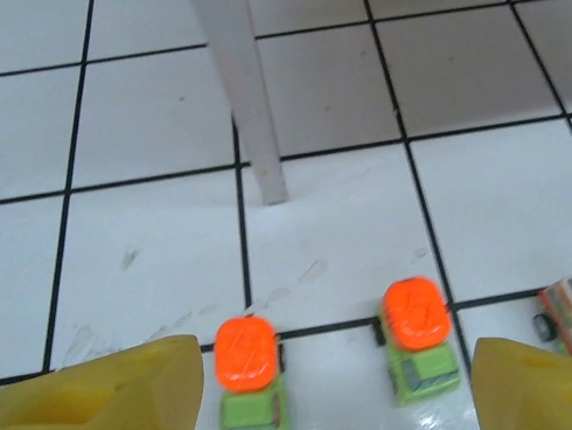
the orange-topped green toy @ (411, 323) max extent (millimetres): 51
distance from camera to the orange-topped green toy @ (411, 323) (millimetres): 191
